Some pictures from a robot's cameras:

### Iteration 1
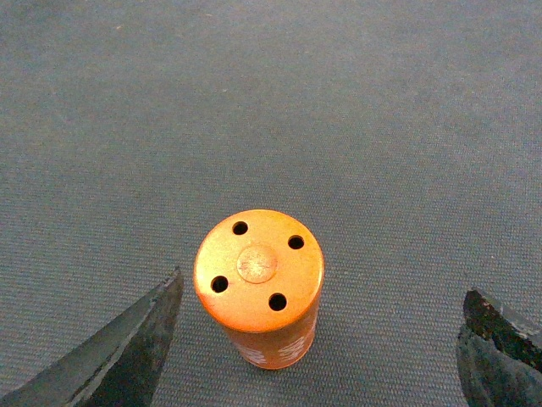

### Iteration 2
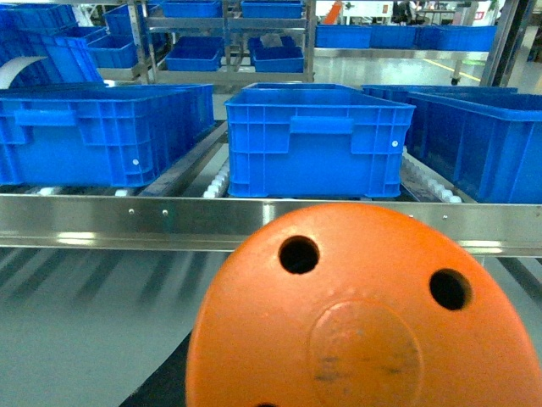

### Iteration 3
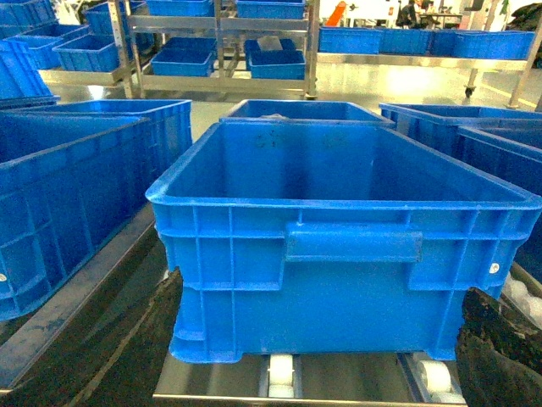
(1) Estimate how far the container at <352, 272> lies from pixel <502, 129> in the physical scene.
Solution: 58 centimeters
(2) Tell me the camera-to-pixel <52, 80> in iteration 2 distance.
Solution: 106 centimeters
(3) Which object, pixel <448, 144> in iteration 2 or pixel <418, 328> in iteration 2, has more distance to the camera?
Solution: Pixel <448, 144> in iteration 2
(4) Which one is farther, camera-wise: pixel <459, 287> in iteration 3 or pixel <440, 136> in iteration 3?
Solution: Pixel <440, 136> in iteration 3
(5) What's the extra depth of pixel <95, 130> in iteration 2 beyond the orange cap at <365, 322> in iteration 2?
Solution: 53 centimeters
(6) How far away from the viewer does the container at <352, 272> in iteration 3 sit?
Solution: 28 centimeters
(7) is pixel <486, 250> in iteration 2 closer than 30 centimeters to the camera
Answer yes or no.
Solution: No
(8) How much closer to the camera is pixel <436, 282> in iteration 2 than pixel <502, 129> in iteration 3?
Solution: 59 centimeters
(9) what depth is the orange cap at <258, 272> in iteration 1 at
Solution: 11 centimeters
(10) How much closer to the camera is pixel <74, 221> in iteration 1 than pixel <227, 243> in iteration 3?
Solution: 4 centimeters
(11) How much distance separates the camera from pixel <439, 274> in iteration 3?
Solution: 29 centimeters
